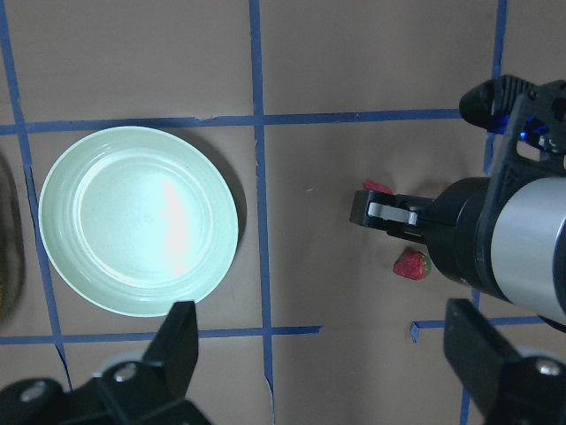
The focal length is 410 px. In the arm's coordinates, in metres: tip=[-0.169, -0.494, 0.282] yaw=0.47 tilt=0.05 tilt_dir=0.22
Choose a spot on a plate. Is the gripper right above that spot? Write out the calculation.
Plate: at (138, 217)
Going straight down, the gripper lands at: (295, 189)
Offset right in the picture ≈ -0.166 m
Offset up in the picture ≈ -0.027 m
Picture right, in the arm's axes = (cos(yaw), sin(yaw)) = (cos(0.47), sin(0.47)) = (0.892, 0.453)
Picture up, in the arm's axes = (-sin(yaw), cos(yaw)) = (-0.453, 0.892)
Move = offset right · picture right + offset up · picture up = -0.166 · (0.892, 0.453) + (-0.027) · (-0.453, 0.892) = (-0.136, -0.099) m
Target = tip + move = (-0.169, -0.494) + (-0.136, -0.099) = (-0.305, -0.593) m
Distance to move = √((-0.136)² + (-0.099)²) = 0.168 m
Lined up (within 0.02 m)? 0.168 ≥ 0.02, so no
